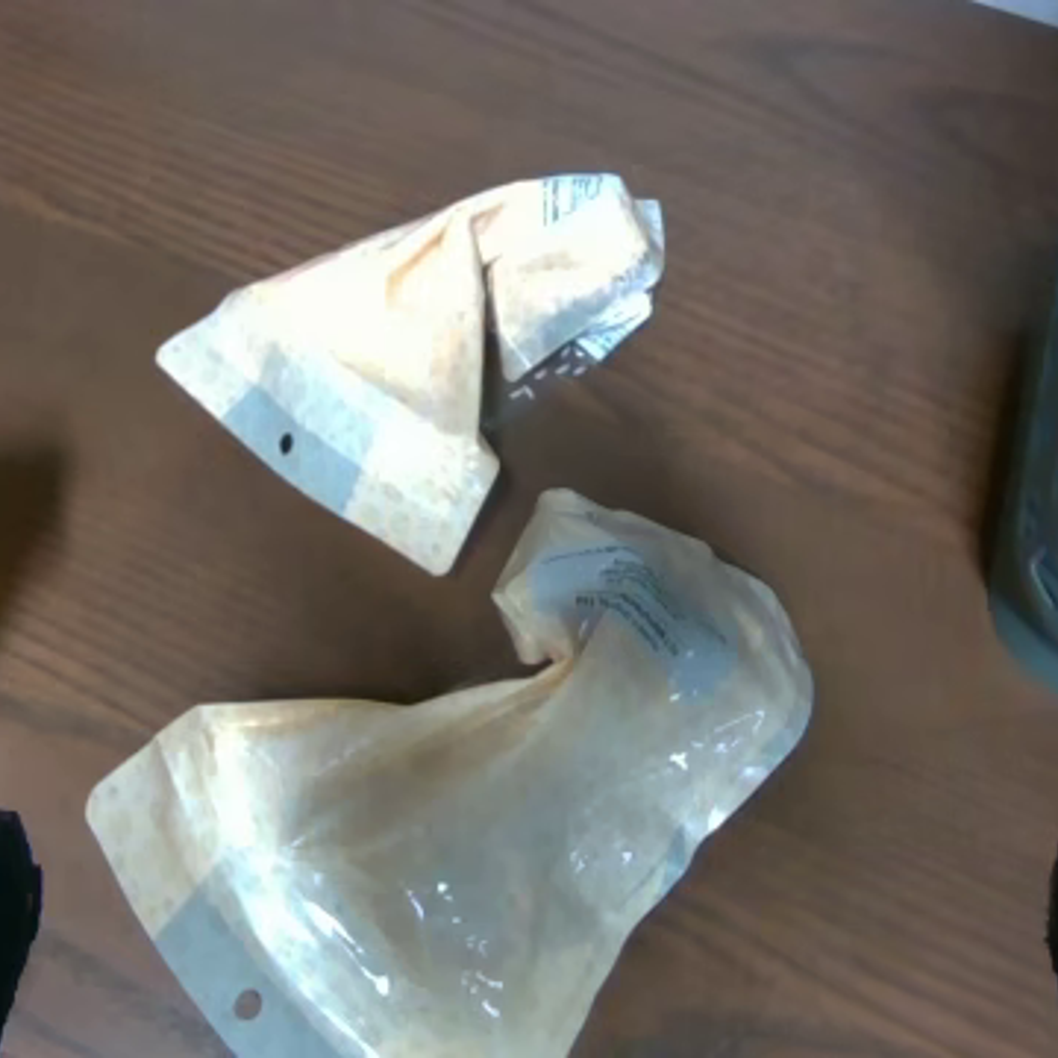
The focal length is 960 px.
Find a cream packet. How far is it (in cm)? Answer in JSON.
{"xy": [398, 868], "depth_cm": 26.1}
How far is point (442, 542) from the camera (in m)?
0.32
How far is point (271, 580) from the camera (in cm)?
33.8
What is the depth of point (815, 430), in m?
0.39
